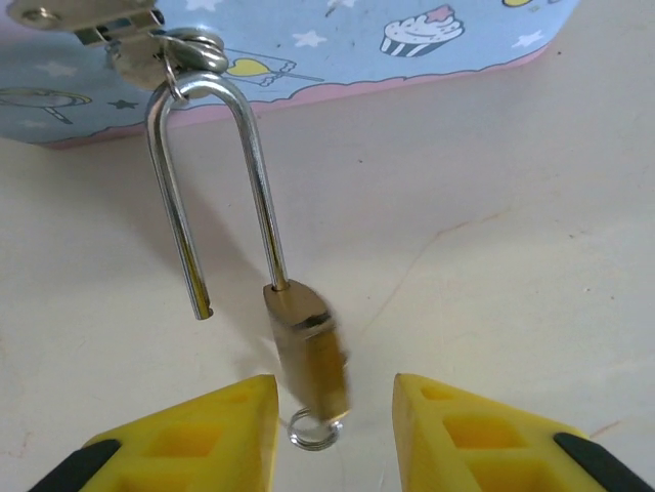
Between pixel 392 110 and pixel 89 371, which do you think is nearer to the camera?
pixel 392 110

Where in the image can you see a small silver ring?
(312, 428)

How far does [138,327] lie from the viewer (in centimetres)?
13.6

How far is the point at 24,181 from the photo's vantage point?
145 mm

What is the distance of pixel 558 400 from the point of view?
0.350ft

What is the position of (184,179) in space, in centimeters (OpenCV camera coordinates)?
(-4.6, -2.1, 13.0)

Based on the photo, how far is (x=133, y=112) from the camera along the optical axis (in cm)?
11.2

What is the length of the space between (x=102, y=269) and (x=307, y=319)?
0.09 meters

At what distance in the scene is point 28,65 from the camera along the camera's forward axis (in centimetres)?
8.2

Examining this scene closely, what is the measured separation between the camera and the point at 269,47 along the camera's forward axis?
83 mm

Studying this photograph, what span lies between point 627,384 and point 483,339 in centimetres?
3.7

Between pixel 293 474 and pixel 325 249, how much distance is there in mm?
71

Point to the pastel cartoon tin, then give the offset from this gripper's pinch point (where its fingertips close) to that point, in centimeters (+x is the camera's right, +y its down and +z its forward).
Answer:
(338,42), offset (0.1, -7.7, -0.9)

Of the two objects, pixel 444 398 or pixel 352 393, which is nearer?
pixel 444 398

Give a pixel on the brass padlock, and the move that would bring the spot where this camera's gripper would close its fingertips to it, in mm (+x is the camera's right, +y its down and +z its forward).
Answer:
(308,350), offset (-6, -11, 0)

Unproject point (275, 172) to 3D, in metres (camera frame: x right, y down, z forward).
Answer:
(-0.016, -0.022, 0.123)

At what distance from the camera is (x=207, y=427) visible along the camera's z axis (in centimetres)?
7.1

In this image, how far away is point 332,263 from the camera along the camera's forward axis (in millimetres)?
120

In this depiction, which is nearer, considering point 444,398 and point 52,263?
point 444,398
